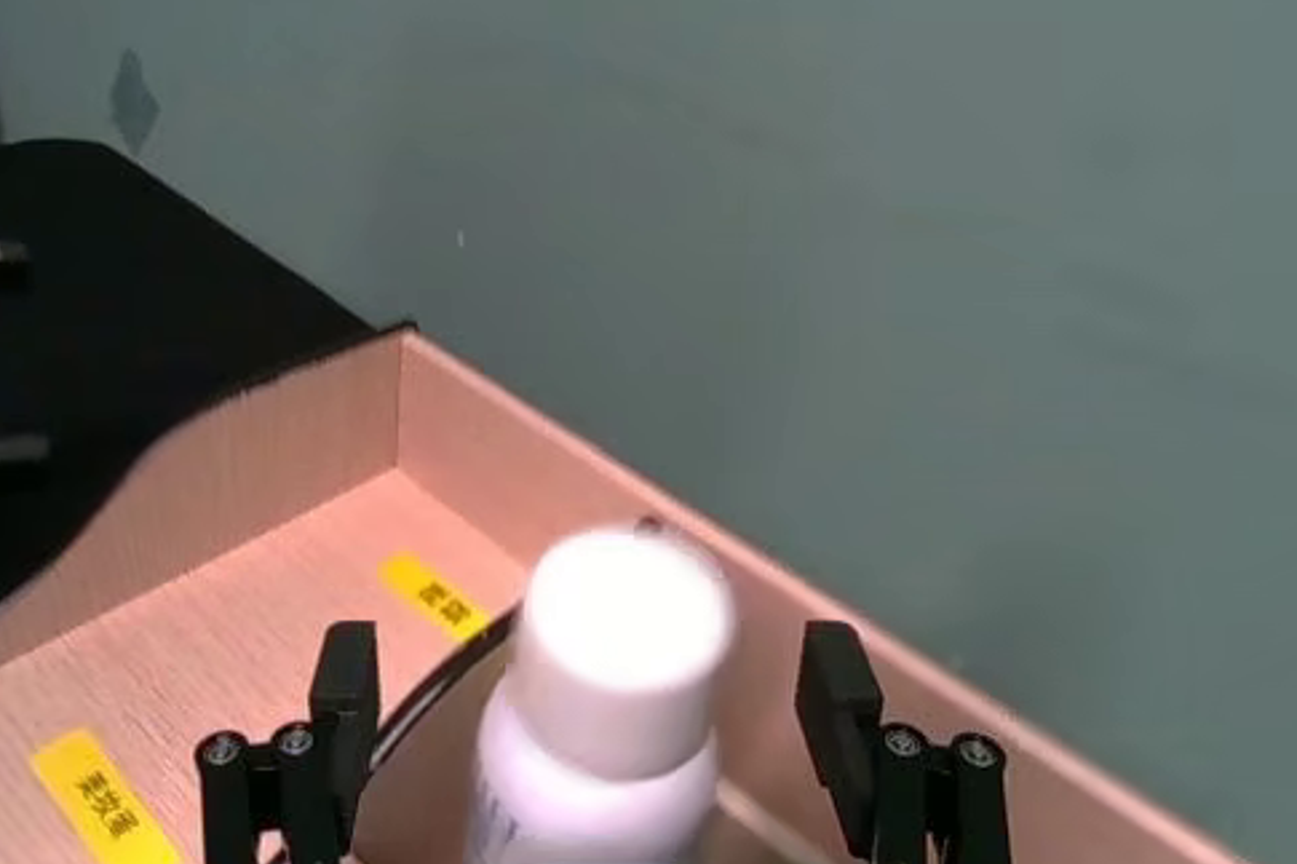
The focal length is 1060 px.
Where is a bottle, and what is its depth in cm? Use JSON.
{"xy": [597, 763], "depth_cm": 16.8}
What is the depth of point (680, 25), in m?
0.41
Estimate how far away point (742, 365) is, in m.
0.44
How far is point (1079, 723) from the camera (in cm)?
37.9
